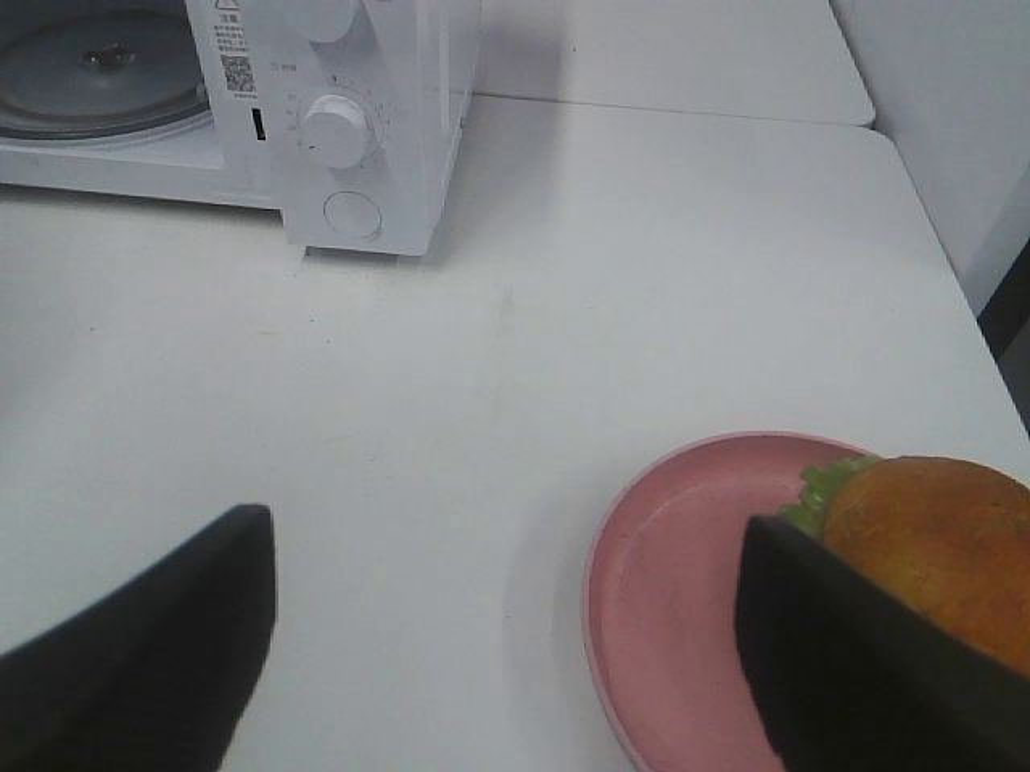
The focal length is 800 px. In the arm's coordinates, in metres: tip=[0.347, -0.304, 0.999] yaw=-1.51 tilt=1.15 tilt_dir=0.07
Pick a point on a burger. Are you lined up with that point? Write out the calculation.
Burger: pixel (942, 539)
Where the gripper would land if lowered straight down: below the picture
Offset right in the picture ≈ 0.153 m
Offset up in the picture ≈ 0.093 m
Picture right, in the arm's axes = (cos(yaw), sin(yaw)) = (cos(-1.51), sin(-1.51)) = (0.061, -0.998)
Picture up, in the arm's axes = (-sin(yaw), cos(yaw)) = (0.998, 0.061)
Move = offset right · picture right + offset up · picture up = 0.153 · (0.061, -0.998) + 0.093 · (0.998, 0.061) = (0.102, -0.147) m
Target = tip + move = (0.347, -0.304) + (0.102, -0.147) = (0.449, -0.451) m
Distance to move = √(0.102² + (-0.147)²) = 0.179 m
Lined up (within 0.02 m)? 0.179 ≥ 0.02, so no
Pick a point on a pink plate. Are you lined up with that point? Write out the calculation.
Pink plate: pixel (676, 587)
Where the gripper would land if lowered straight down: below the picture
Offset right in the picture ≈ 0.077 m
Offset up in the picture ≈ 0.125 m
Picture right, in the arm's axes = (cos(yaw), sin(yaw)) = (cos(-1.51), sin(-1.51)) = (0.061, -0.998)
Picture up, in the arm's axes = (-sin(yaw), cos(yaw)) = (0.998, 0.061)
Move = offset right · picture right + offset up · picture up = 0.077 · (0.061, -0.998) + 0.125 · (0.998, 0.061) = (0.129, -0.069) m
Target = tip + move = (0.347, -0.304) + (0.129, -0.069) = (0.476, -0.373) m
Distance to move = √(0.129² + (-0.069)²) = 0.146 m
Lined up (within 0.02 m)? 0.146 ≥ 0.02, so no
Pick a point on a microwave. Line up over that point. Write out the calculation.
Microwave: pixel (388, 97)
Where the gripper would land if lowered straight down: below the picture
Offset right in the picture ≈ -0.065 m
Offset up in the picture ≈ 0.348 m
Picture right, in the arm's axes = (cos(yaw), sin(yaw)) = (cos(-1.51), sin(-1.51)) = (0.061, -0.998)
Picture up, in the arm's axes = (-sin(yaw), cos(yaw)) = (0.998, 0.061)
Move = offset right · picture right + offset up · picture up = -0.065 · (0.061, -0.998) + 0.348 · (0.998, 0.061) = (0.343, 0.086) m
Target = tip + move = (0.347, -0.304) + (0.343, 0.086) = (0.690, -0.218) m
Distance to move = √(0.343² + 0.086²) = 0.354 m
Lined up before moving (within 0.02 m)? 0.354 ≥ 0.02, so no
